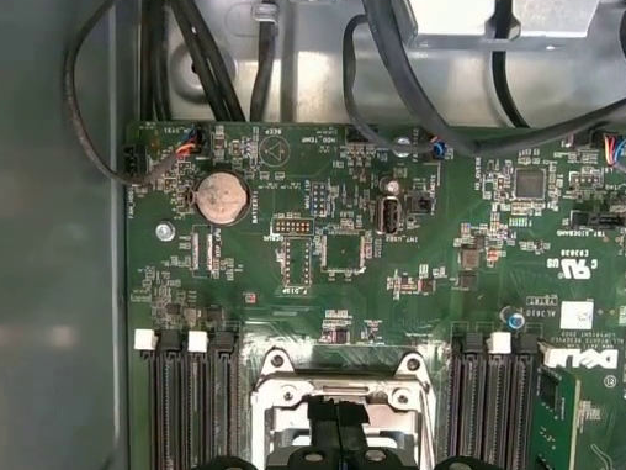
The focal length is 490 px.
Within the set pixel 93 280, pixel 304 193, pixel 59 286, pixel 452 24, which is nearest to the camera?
pixel 452 24

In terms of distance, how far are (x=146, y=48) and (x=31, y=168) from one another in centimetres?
9.3

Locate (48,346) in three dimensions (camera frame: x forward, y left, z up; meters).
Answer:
(0.148, 0.081, -0.034)

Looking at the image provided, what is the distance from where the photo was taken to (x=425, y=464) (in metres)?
0.205

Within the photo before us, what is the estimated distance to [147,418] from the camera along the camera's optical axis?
204 millimetres

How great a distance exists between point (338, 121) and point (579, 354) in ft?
0.461

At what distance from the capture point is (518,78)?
0.206m

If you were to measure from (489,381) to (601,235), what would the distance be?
75mm

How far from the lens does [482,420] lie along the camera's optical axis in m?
0.202

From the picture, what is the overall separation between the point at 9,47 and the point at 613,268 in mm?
223

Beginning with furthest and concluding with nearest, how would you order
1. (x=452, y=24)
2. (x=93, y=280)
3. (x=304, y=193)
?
(x=304, y=193) > (x=93, y=280) > (x=452, y=24)

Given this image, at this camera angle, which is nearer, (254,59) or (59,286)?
(59,286)

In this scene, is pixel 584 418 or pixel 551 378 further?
pixel 584 418

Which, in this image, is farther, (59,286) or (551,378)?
(551,378)

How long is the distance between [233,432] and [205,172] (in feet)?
0.358

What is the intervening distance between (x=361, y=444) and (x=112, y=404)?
4.76 inches

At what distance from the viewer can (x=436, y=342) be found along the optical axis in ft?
0.664

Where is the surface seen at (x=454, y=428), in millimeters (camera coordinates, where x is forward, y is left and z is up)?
(203, -59, -81)

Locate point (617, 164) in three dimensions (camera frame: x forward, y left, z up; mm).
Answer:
(179, -112, 26)

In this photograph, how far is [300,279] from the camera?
20.1 centimetres

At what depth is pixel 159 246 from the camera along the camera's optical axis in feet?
0.655

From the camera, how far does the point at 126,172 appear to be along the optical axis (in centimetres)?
18.9

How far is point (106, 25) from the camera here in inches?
6.90
